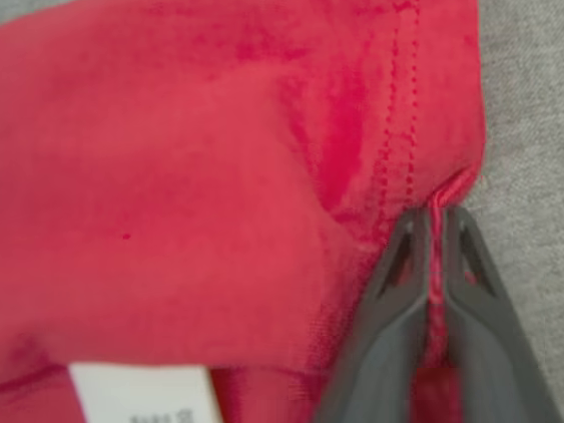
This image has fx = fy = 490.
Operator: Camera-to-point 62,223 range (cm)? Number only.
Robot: 11.4
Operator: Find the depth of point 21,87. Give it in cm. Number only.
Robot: 12.7
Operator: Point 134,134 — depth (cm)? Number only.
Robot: 11.3
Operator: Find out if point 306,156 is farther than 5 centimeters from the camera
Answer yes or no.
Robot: yes
